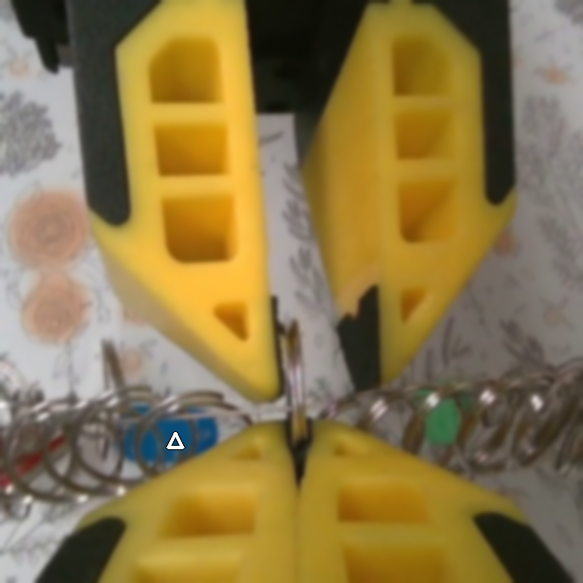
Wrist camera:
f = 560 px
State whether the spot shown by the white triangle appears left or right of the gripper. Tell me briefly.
Confirmed: left.
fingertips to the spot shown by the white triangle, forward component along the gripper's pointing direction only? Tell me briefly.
4.0 inches ahead.
